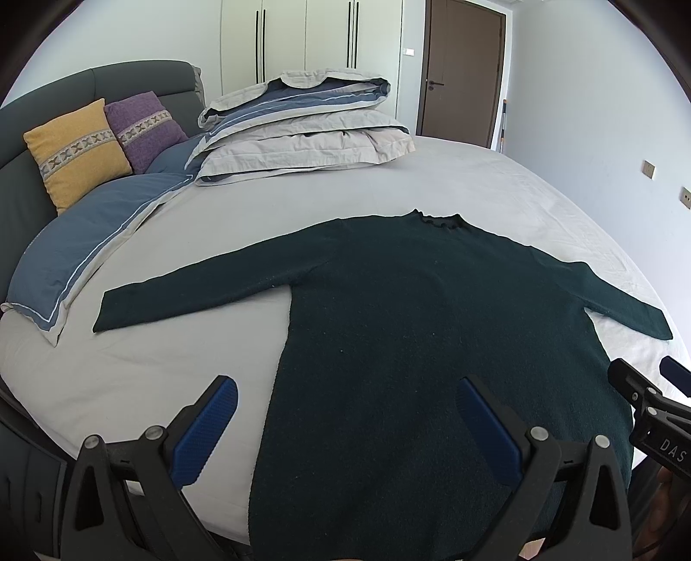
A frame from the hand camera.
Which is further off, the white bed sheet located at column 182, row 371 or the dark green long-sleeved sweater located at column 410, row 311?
dark green long-sleeved sweater
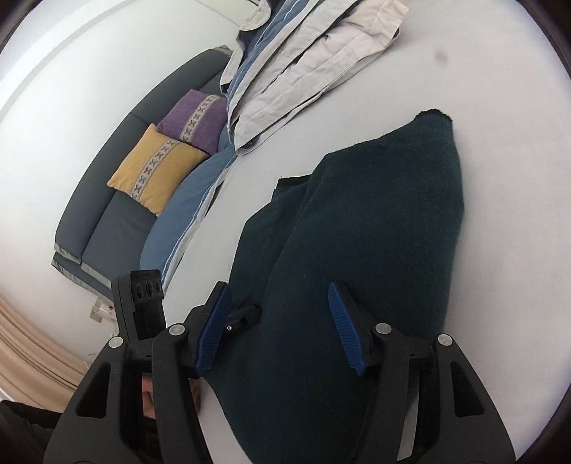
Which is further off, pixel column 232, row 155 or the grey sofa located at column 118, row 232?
grey sofa located at column 118, row 232
